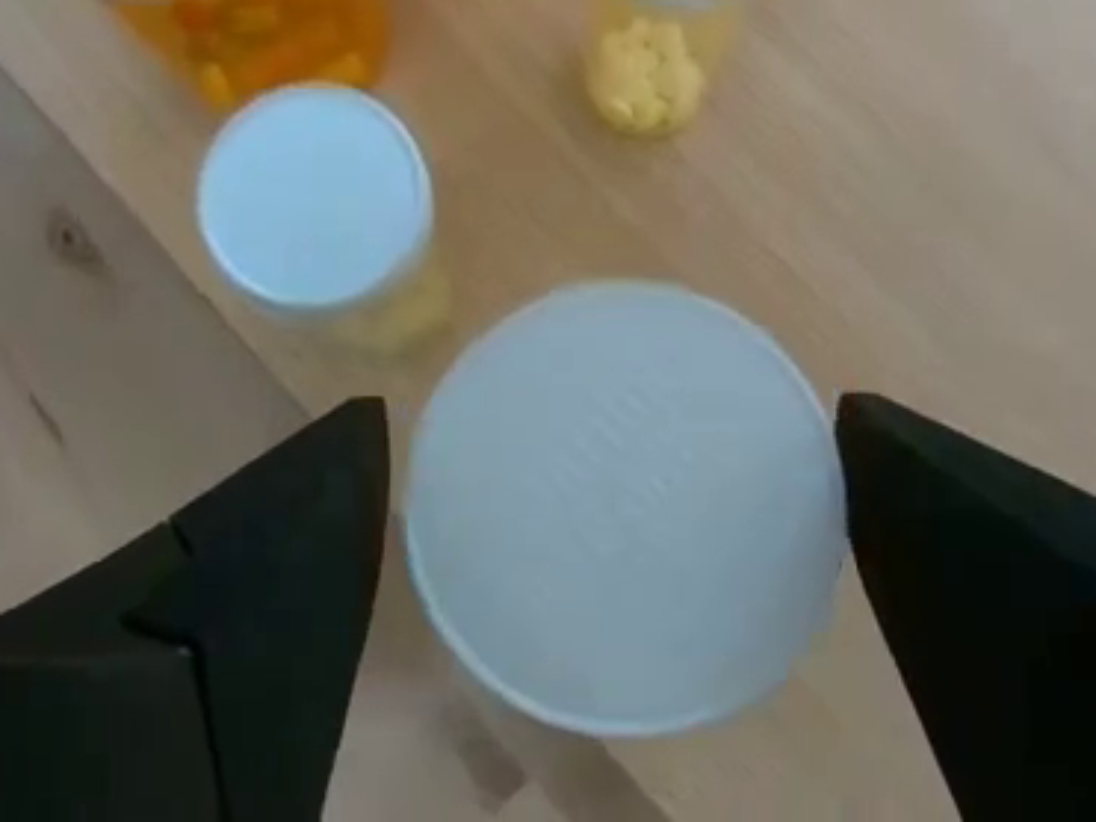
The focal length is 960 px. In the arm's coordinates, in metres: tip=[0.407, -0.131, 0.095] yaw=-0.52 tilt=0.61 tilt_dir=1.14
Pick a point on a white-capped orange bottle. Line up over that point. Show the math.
White-capped orange bottle: pixel (621, 507)
Spot straight below the gripper: (638, 445)
Offset right in the image ≈ -0.003 m
Offset up in the image ≈ -0.007 m
Image right, in the arm's axes = (cos(yaw), sin(yaw)) = (cos(-0.52), sin(-0.52)) = (0.868, -0.497)
Image up, in the arm's axes = (-sin(yaw), cos(yaw)) = (0.497, 0.868)
Move = offset right × image right + offset up × image up = -0.003 × (0.868, -0.497) + (-0.007) × (0.497, 0.868) = (-0.006, -0.005) m
Goal = tip + move = (0.407, -0.131) + (-0.006, -0.005) = (0.401, -0.136) m
Length of the move = √((-0.006)² + (-0.005)²) = 0.008 m
Lined up already (within 0.02 m)? 0.008 < 0.02, so yes
